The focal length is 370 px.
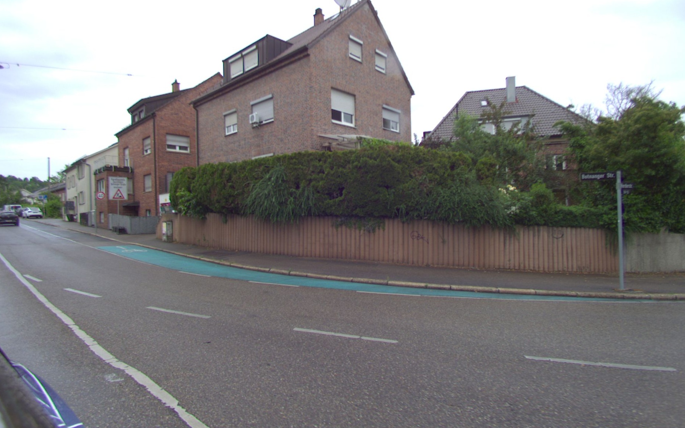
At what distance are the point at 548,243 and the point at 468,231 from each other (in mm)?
2806

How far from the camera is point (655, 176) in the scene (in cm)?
1273

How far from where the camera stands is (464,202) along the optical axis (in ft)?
40.9

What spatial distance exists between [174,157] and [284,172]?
1778cm

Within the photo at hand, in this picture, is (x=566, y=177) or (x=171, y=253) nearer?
(x=171, y=253)

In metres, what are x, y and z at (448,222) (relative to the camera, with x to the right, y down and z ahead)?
(3.70, 0.30, 12.85)

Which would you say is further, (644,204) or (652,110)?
(644,204)

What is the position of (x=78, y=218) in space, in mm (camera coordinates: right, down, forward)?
(-29161, 532, 39820)

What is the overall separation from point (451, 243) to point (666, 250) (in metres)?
8.24

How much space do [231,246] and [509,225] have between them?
444 inches

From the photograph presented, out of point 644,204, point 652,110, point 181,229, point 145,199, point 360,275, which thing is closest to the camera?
point 360,275

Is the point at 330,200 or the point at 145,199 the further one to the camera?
the point at 145,199

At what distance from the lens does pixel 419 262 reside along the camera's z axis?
13022mm

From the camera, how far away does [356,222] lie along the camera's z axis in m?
13.5

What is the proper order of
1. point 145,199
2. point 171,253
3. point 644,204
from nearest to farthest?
point 644,204 → point 171,253 → point 145,199

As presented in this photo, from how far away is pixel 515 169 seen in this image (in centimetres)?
2266

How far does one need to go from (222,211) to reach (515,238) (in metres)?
11.7

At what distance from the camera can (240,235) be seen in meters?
15.8

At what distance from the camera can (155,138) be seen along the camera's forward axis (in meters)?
27.0

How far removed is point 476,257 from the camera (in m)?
12.9

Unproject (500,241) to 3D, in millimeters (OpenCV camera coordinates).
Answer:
(5519, 922, 12883)

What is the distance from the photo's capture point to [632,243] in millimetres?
13249

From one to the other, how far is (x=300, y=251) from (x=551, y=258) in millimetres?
9006
